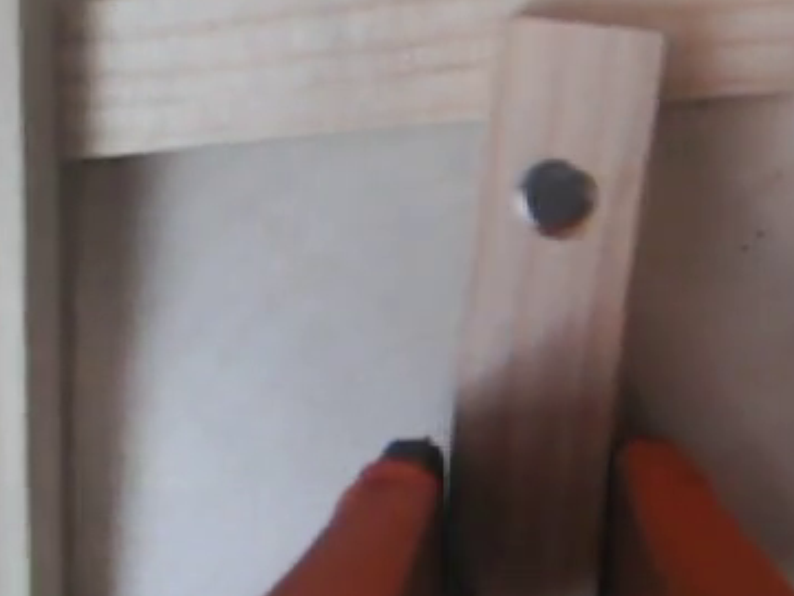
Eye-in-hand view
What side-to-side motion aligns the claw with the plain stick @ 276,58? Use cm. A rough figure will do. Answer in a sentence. The arm's lateral step to align the jaws with the plain stick @ 276,58 is 3 cm to the left.
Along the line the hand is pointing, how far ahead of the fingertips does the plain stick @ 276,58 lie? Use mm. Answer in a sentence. The forward offset of the plain stick @ 276,58 from the gripper's fingertips along the tool axis is 15 mm.
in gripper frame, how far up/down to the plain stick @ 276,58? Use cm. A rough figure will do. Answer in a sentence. For the arm to point straight at the plain stick @ 276,58, its up/down shift in the end effector's frame is 5 cm up.
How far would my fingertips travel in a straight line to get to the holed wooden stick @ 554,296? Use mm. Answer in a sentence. The distance separating the holed wooden stick @ 554,296 from the fingertips is 29 mm.
